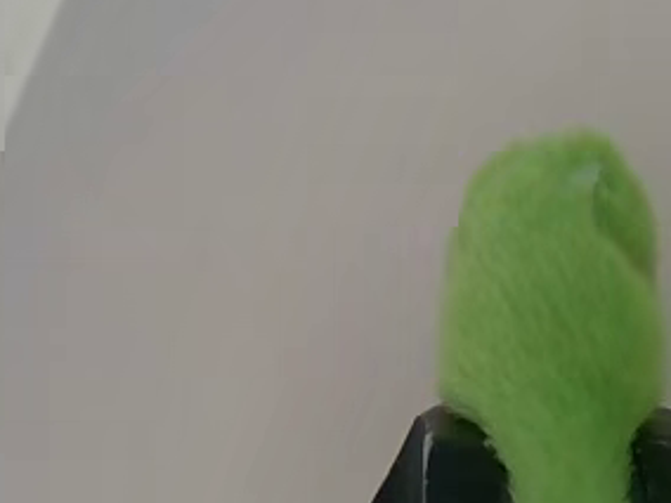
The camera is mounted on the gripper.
Guess how far the surface at (572, 296) is from the lens. Measure in cm. Leave out the unit.
Answer: 8.0
How far away from the viewer does the surface at (643, 482) sit? Measure in cm. Leave out the unit.
Answer: 6.9
distance from camera to the surface at (499, 383)? Measure in cm. Leave out the unit.
Answer: 7.6
Work out how far the surface at (523, 369) is from the camera's viewpoint. Measure in cm. Leave out the unit.
Answer: 7.6
Let me know the depth of the surface at (485, 445). Measure in cm. Leave out the unit.
Answer: 7.4
